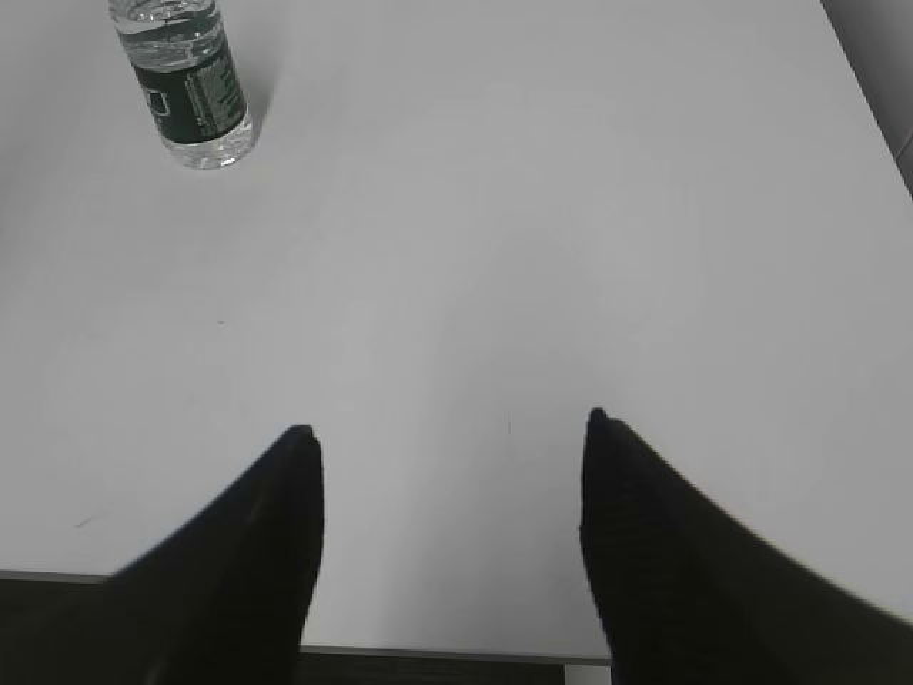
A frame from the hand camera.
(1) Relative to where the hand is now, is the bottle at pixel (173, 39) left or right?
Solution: left
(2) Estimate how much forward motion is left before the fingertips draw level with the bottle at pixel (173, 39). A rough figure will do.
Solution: 32 cm
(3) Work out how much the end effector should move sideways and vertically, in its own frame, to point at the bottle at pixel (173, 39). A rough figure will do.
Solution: left: 15 cm and up: 5 cm
